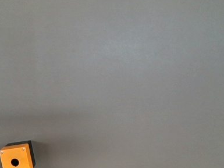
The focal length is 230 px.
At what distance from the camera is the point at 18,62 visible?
60.7 centimetres

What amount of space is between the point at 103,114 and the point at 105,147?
99 mm

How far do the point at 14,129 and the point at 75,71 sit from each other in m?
0.24

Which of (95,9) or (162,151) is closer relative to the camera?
(95,9)

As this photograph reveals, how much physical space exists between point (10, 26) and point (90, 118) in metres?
0.33

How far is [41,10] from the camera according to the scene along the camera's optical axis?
0.61 metres

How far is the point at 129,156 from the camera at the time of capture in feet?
2.15

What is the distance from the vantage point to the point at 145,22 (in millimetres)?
638

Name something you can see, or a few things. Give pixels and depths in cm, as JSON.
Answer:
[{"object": "orange cube", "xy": [17, 160], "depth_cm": 57.0}]

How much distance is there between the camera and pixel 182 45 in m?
0.65

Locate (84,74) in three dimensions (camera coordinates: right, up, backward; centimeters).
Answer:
(-7.7, 2.7, -62.8)

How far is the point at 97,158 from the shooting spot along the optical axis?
646 millimetres

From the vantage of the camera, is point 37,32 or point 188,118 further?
point 188,118

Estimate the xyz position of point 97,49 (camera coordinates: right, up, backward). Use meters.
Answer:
(-0.041, 0.093, -0.629)

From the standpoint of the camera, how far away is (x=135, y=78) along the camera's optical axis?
64.4 cm

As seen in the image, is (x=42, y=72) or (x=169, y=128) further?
(x=169, y=128)

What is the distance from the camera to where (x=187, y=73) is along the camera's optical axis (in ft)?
2.16

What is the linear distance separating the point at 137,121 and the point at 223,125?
25.5cm
